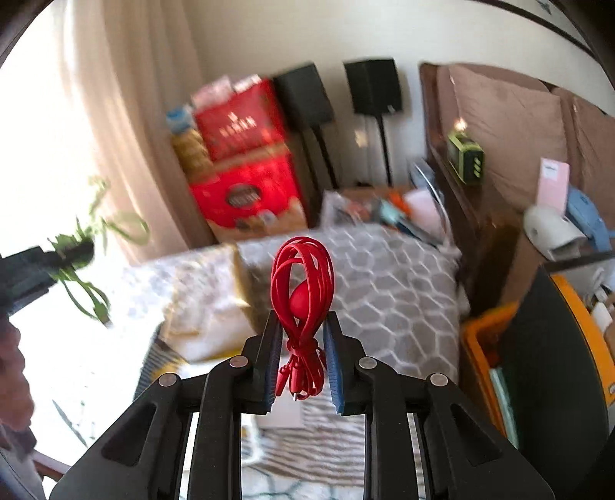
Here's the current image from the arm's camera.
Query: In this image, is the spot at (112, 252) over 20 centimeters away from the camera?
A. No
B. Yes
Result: B.
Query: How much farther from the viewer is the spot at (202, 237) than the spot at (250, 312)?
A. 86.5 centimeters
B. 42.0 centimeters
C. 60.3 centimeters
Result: C.
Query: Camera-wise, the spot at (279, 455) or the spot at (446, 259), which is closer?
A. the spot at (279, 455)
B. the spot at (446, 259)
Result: A.
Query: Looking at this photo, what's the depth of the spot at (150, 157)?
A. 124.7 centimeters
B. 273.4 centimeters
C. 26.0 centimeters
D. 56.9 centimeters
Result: D.
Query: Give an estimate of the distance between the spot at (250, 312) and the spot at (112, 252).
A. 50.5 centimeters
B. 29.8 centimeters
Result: A.
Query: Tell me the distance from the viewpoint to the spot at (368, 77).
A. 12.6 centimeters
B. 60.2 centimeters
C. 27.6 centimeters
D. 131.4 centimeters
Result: B.
